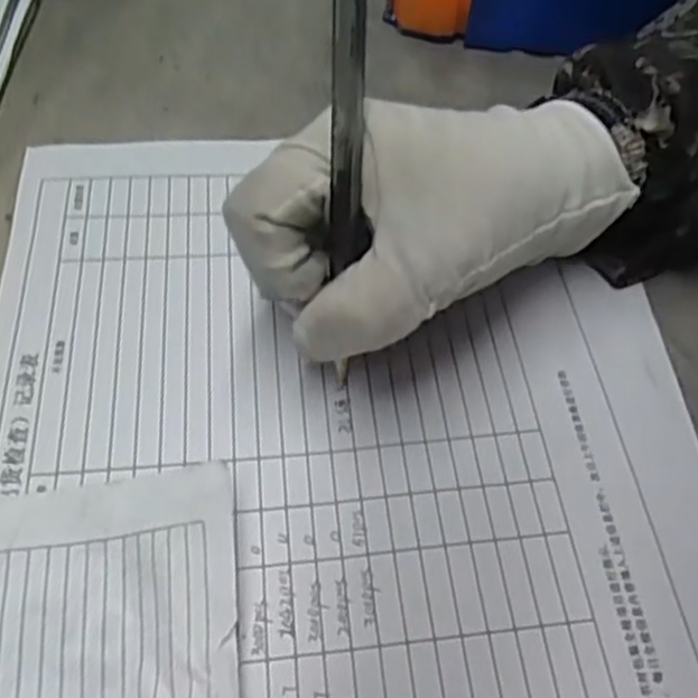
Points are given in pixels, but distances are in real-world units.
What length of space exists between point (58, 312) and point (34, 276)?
17mm

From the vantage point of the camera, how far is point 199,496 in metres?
0.20

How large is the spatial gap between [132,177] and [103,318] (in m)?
0.06

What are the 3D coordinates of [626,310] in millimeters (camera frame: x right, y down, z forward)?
(96, -14, 262)

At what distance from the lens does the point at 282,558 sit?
21.6 cm

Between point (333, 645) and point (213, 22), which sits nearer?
point (333, 645)

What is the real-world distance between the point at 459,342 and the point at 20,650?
0.15m

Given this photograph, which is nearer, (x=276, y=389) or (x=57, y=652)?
(x=57, y=652)

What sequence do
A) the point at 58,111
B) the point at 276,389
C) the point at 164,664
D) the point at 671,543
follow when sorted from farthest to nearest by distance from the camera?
1. the point at 58,111
2. the point at 276,389
3. the point at 671,543
4. the point at 164,664

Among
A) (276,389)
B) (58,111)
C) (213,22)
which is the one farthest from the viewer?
(213,22)

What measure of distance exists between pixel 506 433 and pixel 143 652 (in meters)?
0.12

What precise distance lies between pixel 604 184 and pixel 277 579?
0.485 ft

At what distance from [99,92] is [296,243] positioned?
158 mm

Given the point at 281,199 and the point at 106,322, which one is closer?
the point at 281,199

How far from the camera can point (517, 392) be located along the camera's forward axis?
244 millimetres

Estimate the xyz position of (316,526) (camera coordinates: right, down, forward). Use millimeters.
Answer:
(-9, 49, 221)

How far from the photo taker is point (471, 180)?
207 millimetres

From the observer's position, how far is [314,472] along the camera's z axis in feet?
0.75

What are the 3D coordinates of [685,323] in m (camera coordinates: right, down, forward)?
(0.115, -0.009, 0.260)

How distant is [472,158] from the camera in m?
0.21

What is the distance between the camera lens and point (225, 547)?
196 mm

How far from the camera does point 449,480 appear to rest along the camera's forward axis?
22.8cm

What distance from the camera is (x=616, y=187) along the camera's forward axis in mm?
230
